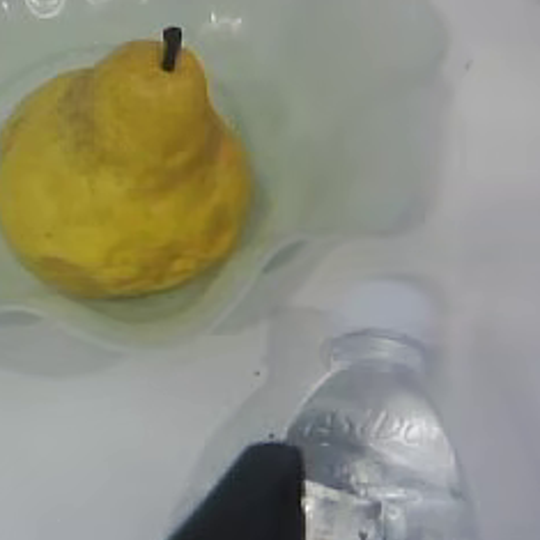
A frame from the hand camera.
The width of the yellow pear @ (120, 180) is 7 cm.
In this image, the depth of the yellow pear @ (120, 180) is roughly 31 cm.
